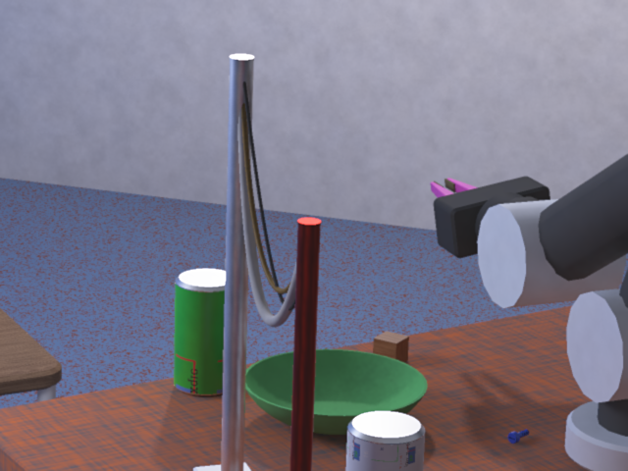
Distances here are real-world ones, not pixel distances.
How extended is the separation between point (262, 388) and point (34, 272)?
2.94 m

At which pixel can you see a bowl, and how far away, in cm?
(338,387), 208.7 cm

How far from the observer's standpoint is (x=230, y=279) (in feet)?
5.80

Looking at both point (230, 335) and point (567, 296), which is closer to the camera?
point (230, 335)

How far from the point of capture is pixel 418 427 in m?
1.69

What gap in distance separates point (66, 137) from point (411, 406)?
3782 millimetres

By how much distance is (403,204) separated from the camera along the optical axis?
538.6 cm

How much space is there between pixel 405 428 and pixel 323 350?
0.42 meters

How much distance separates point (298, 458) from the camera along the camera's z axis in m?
1.61

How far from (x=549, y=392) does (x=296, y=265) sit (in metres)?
0.63

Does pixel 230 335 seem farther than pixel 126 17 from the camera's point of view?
No

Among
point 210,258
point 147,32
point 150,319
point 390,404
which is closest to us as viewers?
point 390,404

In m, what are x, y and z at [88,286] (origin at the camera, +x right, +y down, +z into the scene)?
(-0.546, 0.122, 4.824)

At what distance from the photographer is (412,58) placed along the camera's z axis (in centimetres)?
526.8

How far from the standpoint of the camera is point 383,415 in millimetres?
1716

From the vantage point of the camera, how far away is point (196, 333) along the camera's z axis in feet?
6.73

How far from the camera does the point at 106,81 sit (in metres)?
5.56

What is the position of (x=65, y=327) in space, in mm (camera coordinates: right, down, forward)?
(-567, 209, 4534)
